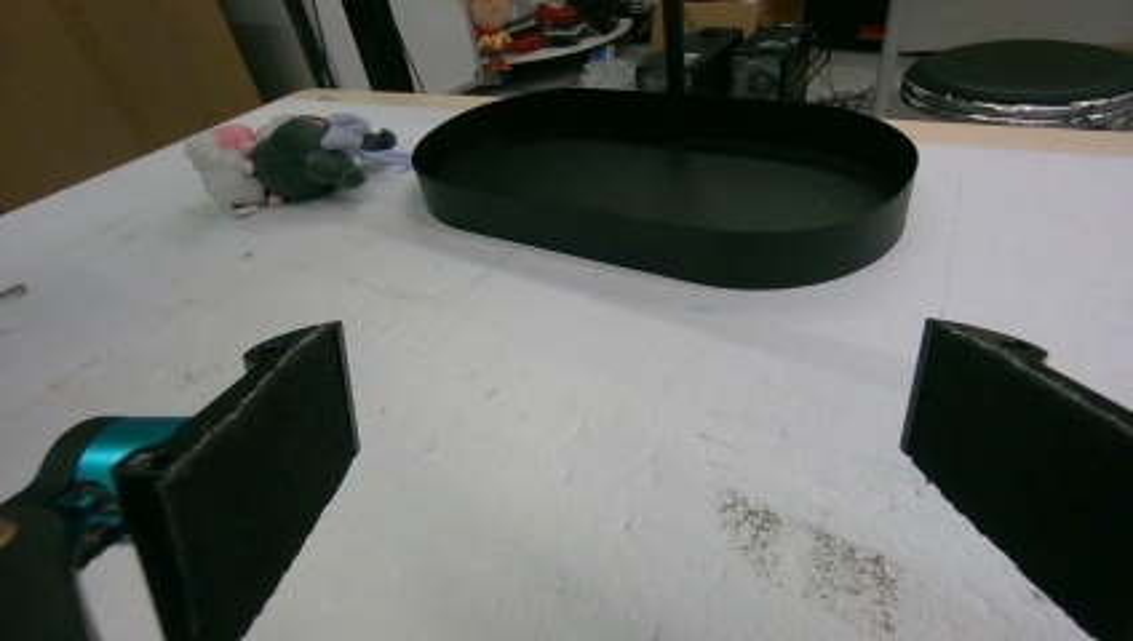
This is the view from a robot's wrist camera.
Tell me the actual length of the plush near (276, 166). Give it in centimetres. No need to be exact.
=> Probably 13cm.
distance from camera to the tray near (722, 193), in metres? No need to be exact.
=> Roughly 0.33m.
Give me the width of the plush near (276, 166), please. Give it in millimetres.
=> Close to 56mm.
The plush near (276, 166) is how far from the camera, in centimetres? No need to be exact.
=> Looks like 39cm.
